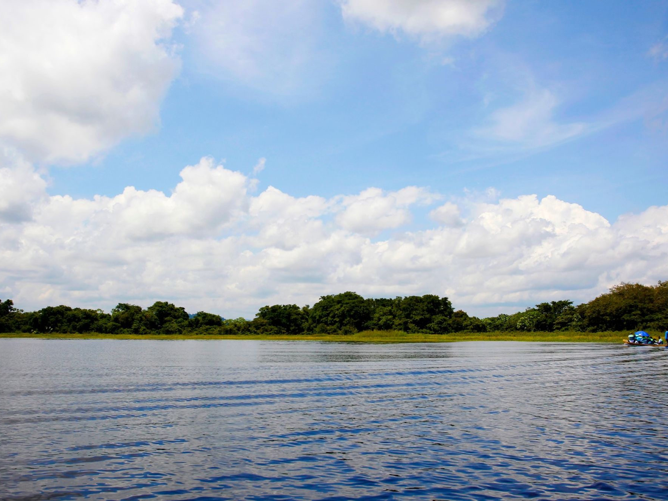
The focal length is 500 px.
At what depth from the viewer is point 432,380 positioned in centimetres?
3374

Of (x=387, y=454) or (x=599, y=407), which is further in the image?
(x=599, y=407)

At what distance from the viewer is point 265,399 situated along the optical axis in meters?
25.0

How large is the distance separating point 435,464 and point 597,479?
4145mm

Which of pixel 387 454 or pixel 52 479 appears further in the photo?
pixel 387 454

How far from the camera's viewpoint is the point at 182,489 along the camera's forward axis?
12.1m

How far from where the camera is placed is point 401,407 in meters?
23.2

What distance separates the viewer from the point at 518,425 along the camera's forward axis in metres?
19.4

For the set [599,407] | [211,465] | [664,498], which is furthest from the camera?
[599,407]

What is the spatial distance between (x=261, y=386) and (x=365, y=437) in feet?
43.8

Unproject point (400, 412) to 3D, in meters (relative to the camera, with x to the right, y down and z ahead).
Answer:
(2.93, 7.13, 22.14)

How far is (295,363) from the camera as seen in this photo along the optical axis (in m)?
47.1

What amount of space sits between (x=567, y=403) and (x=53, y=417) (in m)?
23.0

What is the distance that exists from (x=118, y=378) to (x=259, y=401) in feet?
47.9

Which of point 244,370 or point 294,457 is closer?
point 294,457

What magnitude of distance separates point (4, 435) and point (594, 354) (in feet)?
196

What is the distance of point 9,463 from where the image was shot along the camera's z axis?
1369cm

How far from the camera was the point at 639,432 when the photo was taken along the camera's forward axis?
18376 millimetres

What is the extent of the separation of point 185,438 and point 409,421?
342 inches

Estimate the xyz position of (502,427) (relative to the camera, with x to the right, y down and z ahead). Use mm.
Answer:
(6384, 6717, 19160)

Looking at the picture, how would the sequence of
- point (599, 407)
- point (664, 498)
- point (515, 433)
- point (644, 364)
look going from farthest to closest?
point (644, 364)
point (599, 407)
point (515, 433)
point (664, 498)

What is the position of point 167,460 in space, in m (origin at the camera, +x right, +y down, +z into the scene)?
(-4.80, 6.08, 14.52)

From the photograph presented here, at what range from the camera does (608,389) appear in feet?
98.5
